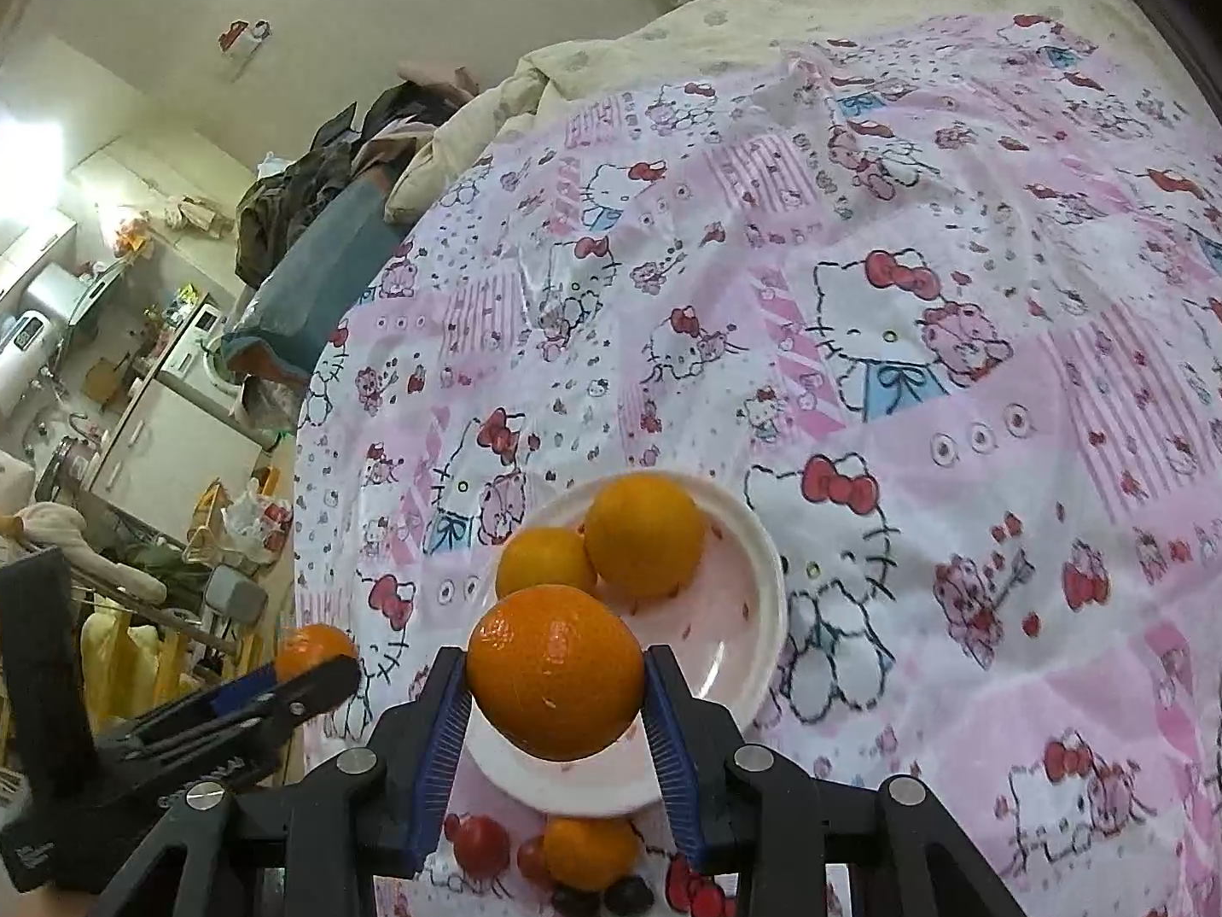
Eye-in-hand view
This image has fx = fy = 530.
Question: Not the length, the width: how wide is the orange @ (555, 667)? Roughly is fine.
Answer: 4 cm

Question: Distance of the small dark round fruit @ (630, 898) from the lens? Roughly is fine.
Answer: 21 cm

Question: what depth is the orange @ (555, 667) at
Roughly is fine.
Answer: 10 cm

